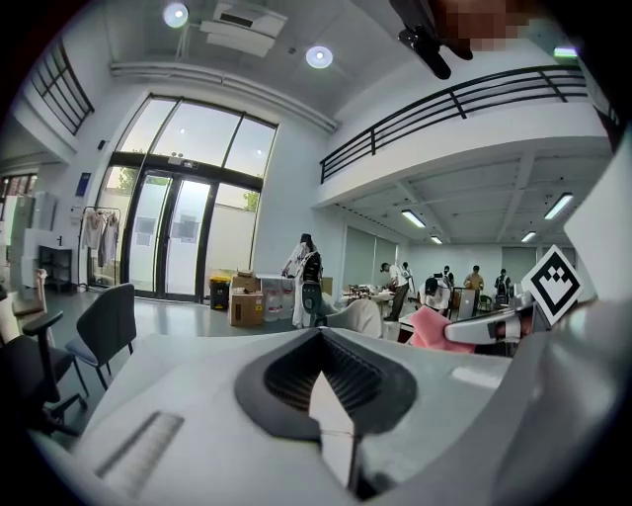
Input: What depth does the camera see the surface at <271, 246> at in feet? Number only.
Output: 9.1
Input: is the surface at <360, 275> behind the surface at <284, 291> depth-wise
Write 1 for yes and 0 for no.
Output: 1
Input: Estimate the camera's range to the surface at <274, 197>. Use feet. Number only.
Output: 9.2
